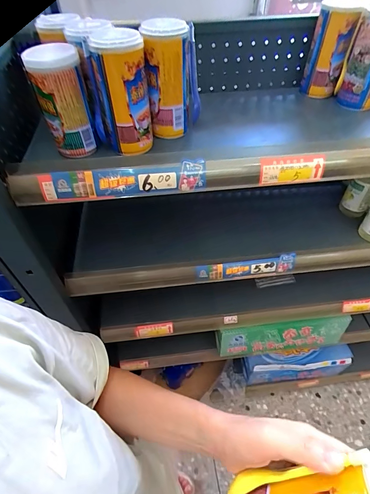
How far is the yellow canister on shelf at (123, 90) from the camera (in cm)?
38.4
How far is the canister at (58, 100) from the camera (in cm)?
39.0
